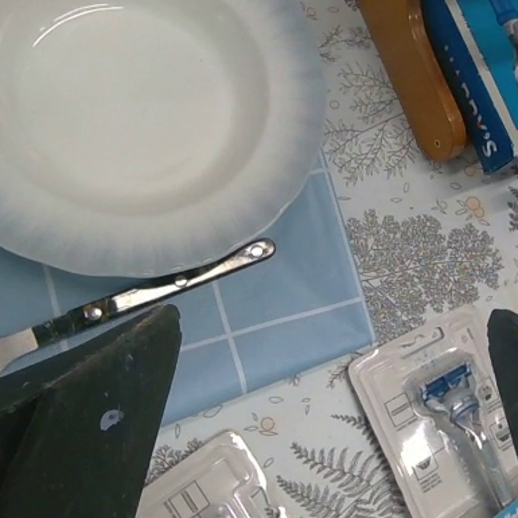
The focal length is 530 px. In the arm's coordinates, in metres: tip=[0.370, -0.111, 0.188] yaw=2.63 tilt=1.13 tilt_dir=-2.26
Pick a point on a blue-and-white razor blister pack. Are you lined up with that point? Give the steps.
Blue-and-white razor blister pack: pixel (427, 392)
Spot straight below the gripper: (238, 346)
Gap right in the picture ≈ 0.118 m
Gap up in the picture ≈ -0.026 m
Picture right, in the arm's axes = (cos(yaw), sin(yaw)) = (cos(2.63), sin(2.63)) = (-0.872, 0.490)
Picture up, in the arm's axes = (-sin(yaw), cos(yaw)) = (-0.490, -0.872)
Move = gap right · picture right + gap up · picture up = 0.118 · (-0.872, 0.490) + (-0.026) · (-0.490, -0.872) = (-0.090, 0.080) m
New position = tip + move = (0.370, -0.111) + (-0.090, 0.080) = (0.280, -0.031) m
Distance to move = √((-0.090)² + 0.080²) = 0.120 m
Lined up (within 0.02 m)? 0.120 ≥ 0.02, so no
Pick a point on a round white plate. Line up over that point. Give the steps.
Round white plate: pixel (123, 86)
Spot straight below the gripper: (238, 346)
Gap right in the picture ≈ -0.073 m
Gap up in the picture ≈ 0.140 m
Picture right, in the arm's axes = (cos(yaw), sin(yaw)) = (cos(2.63), sin(2.63)) = (-0.872, 0.490)
Picture up, in the arm's axes = (-sin(yaw), cos(yaw)) = (-0.490, -0.872)
Move = gap right · picture right + gap up · picture up = -0.073 · (-0.872, 0.490) + 0.140 · (-0.490, -0.872) = (-0.005, -0.158) m
New position = tip + move = (0.370, -0.111) + (-0.005, -0.158) = (0.365, -0.269) m
Distance to move = √((-0.005)² + (-0.158)²) = 0.158 m
Already lined up (within 0.02 m)? 0.158 ≥ 0.02, so no
